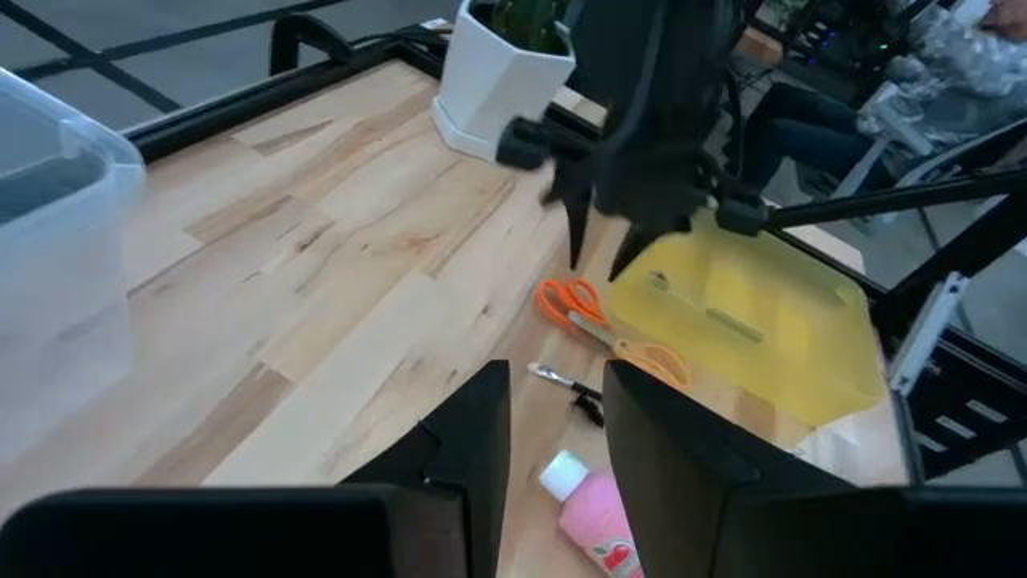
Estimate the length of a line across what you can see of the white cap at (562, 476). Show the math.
True size ≈ 2.8 cm
Endpoints: (548, 490), (579, 460)
Size in pixels = √((579 − 548)² + (490 − 460)²) = 43 px
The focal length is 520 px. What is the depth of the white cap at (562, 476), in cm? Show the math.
Distance from the camera = focal length × true size / size in pixels = 520 × 2.8 / 43 = 33.9 cm
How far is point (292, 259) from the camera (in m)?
0.41
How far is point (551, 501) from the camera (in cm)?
35.1
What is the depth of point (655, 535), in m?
0.08
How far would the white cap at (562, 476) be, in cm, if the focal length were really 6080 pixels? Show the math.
Distance from the camera = focal length × true size / size in pixels = 6080 × 2.8 / 43 = 395.9 cm
